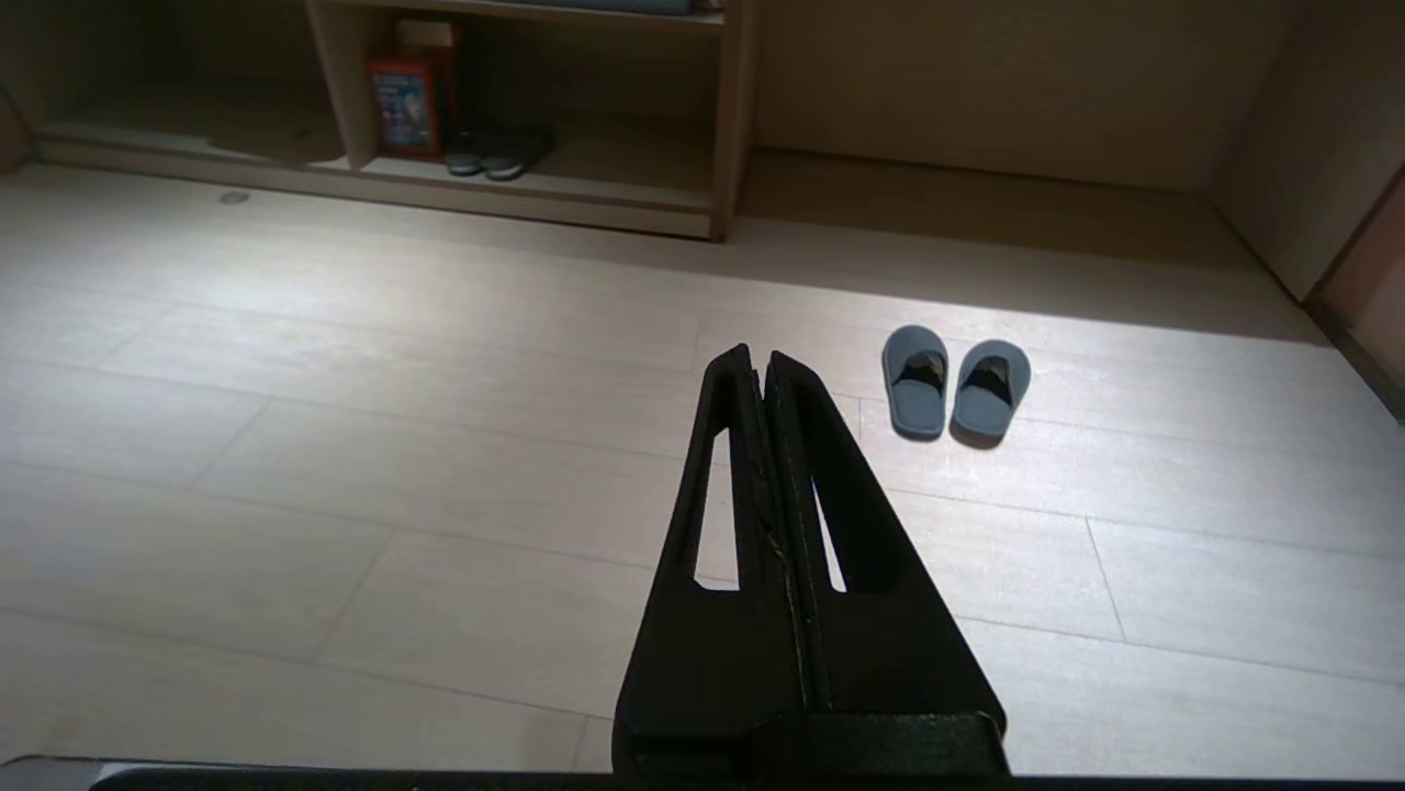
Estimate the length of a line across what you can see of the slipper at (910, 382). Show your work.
Physical span ~ 9.6 cm
Edges: (886, 382), (945, 382)
Span in the image = 945 - 886 = 59 px
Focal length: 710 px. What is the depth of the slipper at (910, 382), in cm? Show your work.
Depth = focal length * physical span / span in the image = 710 * 9.6 / 59 = 115.5 cm
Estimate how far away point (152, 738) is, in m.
0.70
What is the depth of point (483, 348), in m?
1.21
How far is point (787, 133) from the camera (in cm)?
187.7
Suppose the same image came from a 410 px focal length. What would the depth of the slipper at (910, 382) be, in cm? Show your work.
Depth = focal length * physical span / span in the image = 410 * 9.6 / 59 = 66.7 cm
